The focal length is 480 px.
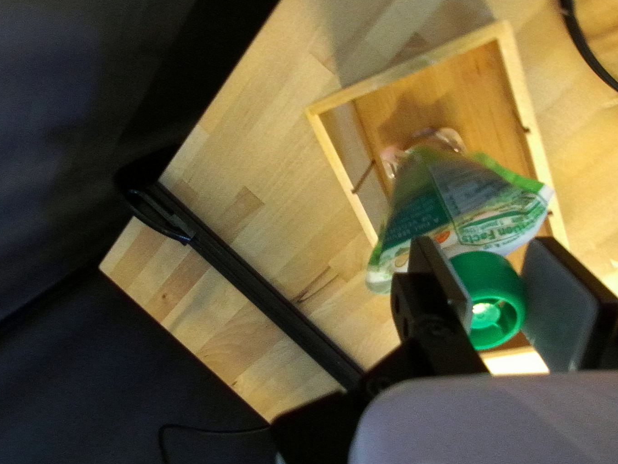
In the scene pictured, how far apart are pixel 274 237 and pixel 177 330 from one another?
192 mm

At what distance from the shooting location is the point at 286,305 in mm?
510

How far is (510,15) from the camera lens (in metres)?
0.362

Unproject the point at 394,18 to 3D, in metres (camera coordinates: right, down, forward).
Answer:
(0.068, -0.169, 0.384)

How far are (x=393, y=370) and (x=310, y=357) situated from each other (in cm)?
44.1

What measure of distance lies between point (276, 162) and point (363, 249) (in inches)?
4.66

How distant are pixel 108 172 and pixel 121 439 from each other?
43.6 cm

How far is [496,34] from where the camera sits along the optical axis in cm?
26.7

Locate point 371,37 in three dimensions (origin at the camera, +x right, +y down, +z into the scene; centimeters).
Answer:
(5.0, -15.8, 39.4)

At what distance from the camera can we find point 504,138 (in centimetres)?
38.8

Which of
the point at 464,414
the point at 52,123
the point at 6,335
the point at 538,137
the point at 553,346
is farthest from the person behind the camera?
the point at 6,335

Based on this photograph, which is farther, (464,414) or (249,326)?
(249,326)

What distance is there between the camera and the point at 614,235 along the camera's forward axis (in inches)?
15.73

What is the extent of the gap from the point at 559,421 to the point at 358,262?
0.400 meters

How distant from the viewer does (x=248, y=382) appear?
0.578m

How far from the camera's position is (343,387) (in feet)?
1.679

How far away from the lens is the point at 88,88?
0.540 meters

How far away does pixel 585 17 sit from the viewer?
32.9cm

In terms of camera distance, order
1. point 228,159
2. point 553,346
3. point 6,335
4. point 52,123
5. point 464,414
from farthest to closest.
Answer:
point 6,335, point 52,123, point 228,159, point 553,346, point 464,414

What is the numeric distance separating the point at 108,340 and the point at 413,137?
0.728 metres

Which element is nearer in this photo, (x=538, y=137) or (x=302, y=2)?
(x=538, y=137)

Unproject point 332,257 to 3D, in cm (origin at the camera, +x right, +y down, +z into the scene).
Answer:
(2.3, 2.6, 48.0)

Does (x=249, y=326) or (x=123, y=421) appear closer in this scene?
(x=249, y=326)
